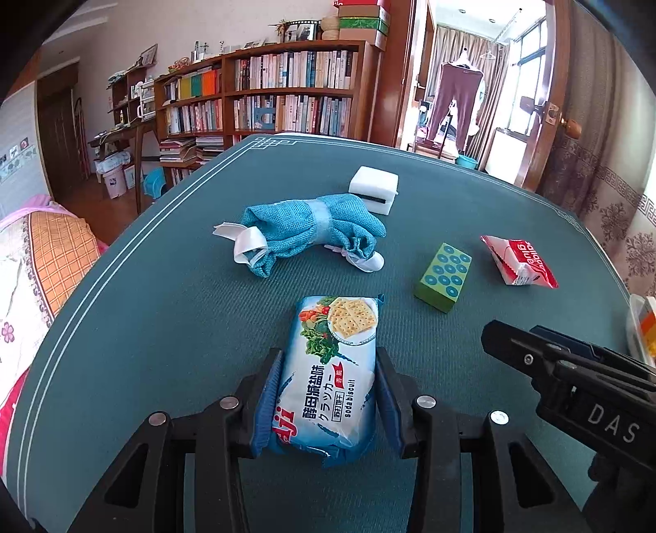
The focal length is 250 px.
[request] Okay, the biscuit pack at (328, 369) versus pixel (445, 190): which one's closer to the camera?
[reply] The biscuit pack at (328, 369) is closer.
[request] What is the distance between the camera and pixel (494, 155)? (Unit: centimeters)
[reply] Somewhere near 290.3 cm.
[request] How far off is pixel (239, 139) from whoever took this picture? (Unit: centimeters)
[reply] Its depth is about 127.8 cm.
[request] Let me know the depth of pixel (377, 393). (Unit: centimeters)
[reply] Close to 10.0 cm.
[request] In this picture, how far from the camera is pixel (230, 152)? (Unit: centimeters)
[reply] Somewhere near 35.9 cm.
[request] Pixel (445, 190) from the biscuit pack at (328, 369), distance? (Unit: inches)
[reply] It comes to 12.2 in.
